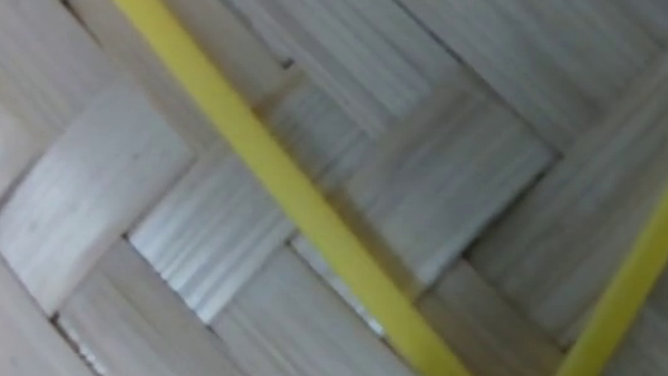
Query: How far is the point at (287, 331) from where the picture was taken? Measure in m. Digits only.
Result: 0.138
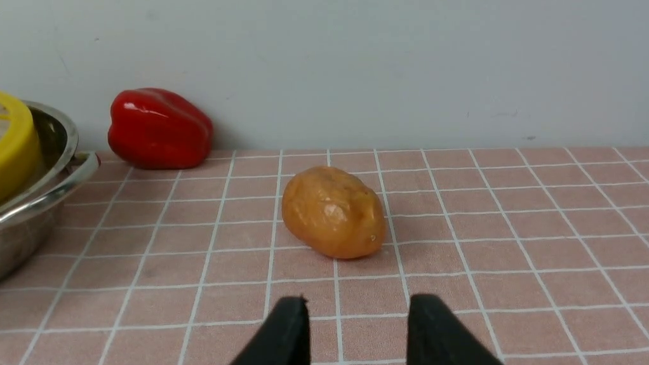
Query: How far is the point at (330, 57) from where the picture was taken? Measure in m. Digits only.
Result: 0.563
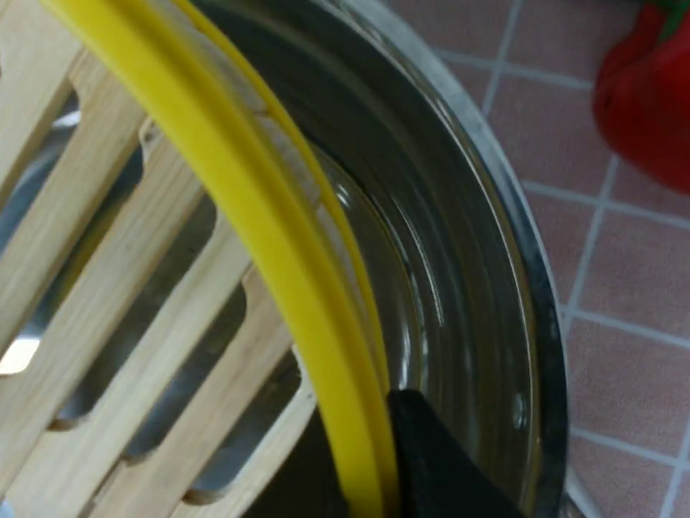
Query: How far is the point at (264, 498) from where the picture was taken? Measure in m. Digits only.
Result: 0.080
